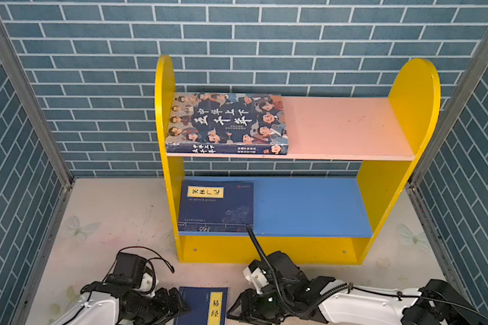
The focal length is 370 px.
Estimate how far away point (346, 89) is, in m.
1.03
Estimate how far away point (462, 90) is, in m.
1.00
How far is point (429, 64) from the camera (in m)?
0.69
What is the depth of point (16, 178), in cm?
100.2
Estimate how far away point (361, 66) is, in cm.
98.3
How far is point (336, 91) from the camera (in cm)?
103.6
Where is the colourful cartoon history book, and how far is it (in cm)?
(200, 123), 73.5 cm
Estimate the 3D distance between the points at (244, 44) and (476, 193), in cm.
72.9
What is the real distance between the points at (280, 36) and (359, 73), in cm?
24.8
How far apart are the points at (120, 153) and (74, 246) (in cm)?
34.2
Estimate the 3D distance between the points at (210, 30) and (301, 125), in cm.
35.3
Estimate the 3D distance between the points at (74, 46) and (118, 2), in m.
0.17
